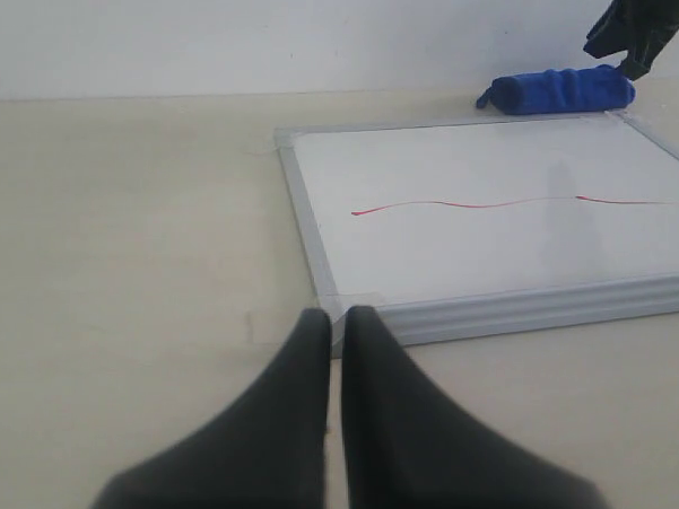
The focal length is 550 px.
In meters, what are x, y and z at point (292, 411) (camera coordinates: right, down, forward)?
(-0.006, 0.021, 0.076)

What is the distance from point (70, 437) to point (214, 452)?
27.6 cm

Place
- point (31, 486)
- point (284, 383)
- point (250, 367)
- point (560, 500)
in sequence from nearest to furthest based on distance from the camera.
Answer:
point (560, 500) → point (284, 383) → point (31, 486) → point (250, 367)

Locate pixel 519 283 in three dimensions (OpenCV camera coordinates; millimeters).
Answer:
(126, 20, 392)

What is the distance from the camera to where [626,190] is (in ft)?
1.62

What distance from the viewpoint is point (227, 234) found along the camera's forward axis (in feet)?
1.44

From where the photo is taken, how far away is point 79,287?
15.36 inches

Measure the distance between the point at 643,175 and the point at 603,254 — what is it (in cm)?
14.4

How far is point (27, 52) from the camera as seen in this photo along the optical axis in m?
0.60

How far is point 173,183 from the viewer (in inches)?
19.62

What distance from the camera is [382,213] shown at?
456 mm

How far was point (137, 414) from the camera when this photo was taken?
309 mm

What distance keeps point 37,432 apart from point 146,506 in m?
0.29

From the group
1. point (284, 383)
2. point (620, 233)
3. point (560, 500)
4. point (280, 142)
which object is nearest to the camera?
point (560, 500)

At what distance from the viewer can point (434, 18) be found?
25.80 inches

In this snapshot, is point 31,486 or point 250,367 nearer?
point 31,486

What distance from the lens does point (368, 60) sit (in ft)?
2.21

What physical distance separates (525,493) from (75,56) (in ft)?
2.22

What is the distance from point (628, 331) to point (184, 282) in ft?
0.98

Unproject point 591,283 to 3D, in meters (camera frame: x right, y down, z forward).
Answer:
(0.168, 0.019, 0.374)

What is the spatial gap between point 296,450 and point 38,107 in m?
0.66

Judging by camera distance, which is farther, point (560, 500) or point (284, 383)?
point (284, 383)

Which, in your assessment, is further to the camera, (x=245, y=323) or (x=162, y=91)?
(x=162, y=91)
